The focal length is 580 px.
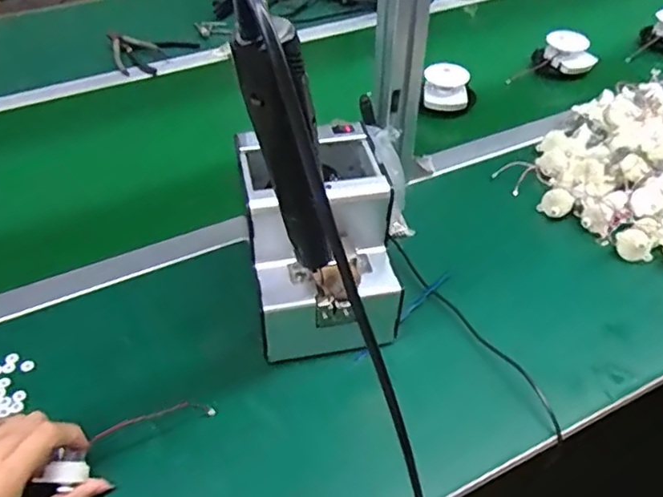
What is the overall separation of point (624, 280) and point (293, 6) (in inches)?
33.16

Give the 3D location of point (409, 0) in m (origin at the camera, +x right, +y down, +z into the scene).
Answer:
(0.078, -0.249, 0.583)

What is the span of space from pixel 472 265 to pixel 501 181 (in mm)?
150

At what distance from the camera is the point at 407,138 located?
0.682 m

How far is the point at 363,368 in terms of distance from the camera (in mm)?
538

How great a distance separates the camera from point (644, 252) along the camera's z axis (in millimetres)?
632

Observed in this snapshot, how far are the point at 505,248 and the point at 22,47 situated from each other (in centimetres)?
116.0

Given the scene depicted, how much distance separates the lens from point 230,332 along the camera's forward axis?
57.0cm

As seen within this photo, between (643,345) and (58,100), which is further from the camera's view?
(58,100)

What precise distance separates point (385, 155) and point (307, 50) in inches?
21.06

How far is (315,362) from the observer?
542 mm

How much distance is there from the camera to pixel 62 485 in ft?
1.418

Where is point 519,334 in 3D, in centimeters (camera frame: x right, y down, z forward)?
(18.8, 8.6, 58.4)

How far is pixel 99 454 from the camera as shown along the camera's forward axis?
0.478 m

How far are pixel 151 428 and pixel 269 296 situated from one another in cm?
15.2

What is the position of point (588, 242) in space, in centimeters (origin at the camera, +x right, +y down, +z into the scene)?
(29.4, -0.7, 66.9)

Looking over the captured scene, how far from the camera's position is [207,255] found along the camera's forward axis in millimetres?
644

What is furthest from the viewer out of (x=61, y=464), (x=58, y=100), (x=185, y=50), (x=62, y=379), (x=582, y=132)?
(x=185, y=50)

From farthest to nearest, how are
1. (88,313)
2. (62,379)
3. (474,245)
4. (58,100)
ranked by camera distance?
(58,100)
(474,245)
(88,313)
(62,379)

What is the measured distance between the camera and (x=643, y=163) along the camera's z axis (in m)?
0.677

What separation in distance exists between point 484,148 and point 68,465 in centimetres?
62.0

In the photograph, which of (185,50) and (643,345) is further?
(185,50)

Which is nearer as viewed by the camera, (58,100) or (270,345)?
(270,345)
